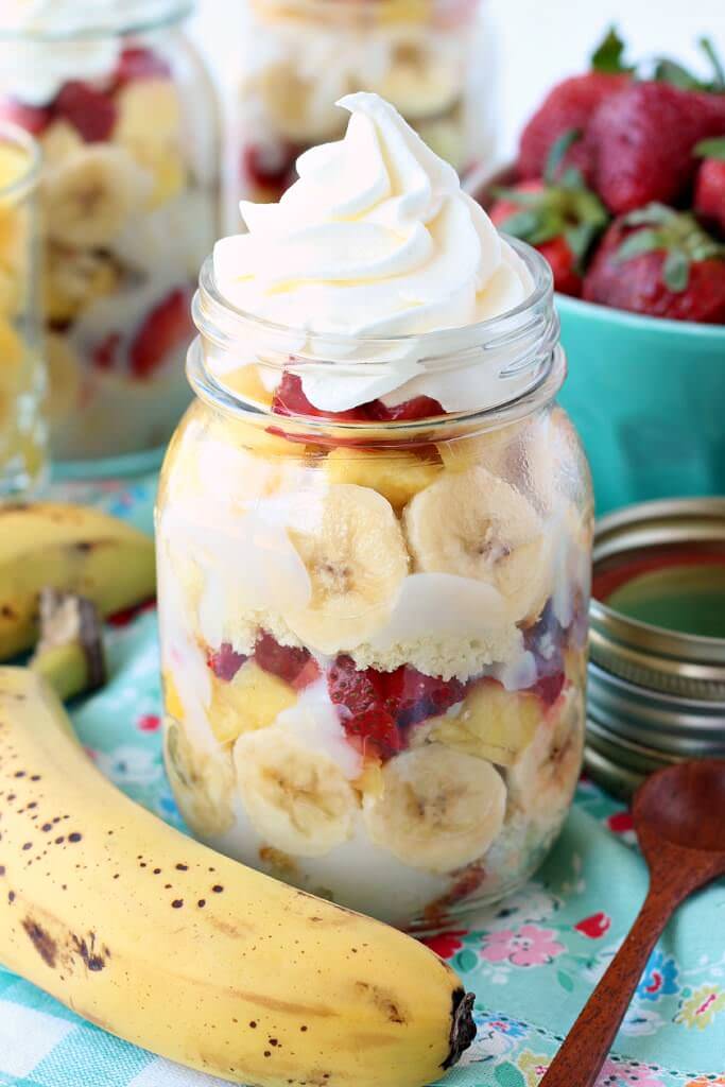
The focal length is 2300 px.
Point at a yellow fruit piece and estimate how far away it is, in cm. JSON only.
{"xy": [381, 472], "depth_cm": 42.6}
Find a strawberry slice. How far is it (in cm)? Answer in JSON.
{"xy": [363, 708], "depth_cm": 43.3}
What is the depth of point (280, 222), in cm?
43.7
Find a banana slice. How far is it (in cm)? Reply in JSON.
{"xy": [347, 565], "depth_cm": 42.5}
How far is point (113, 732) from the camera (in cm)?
52.3
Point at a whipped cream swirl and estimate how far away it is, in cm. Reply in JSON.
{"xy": [370, 257], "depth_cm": 43.1}
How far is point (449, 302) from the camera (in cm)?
42.5
